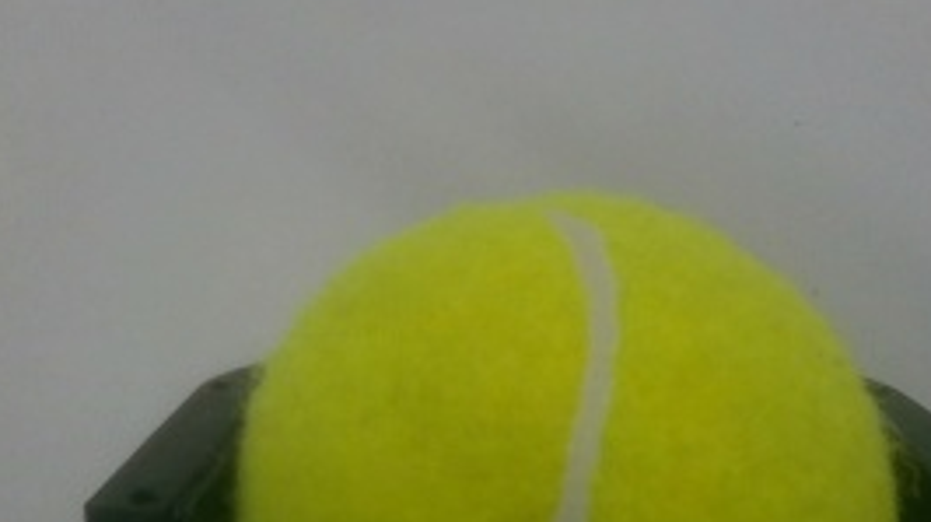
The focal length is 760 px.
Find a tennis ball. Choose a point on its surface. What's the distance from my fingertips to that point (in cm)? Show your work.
Where the fingertips would meet: at (531, 401), depth ≈ 11.2 cm
Tennis ball: at (568, 520), depth ≈ 5.9 cm
Forward = object depth - fingertip depth = 5.9 - 11.2 = -5.3 cm
Right of the fingertips ≈ -0.1 cm
Down from the fingertips ≈ 0.6 cm
Total distance = √(forward² + right² + down²) = √((-5.3)² + (-0.1)² + 0.6²) = 5.3 cm
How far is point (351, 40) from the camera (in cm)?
16.3
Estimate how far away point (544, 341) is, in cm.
6.2
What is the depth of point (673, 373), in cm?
6.2
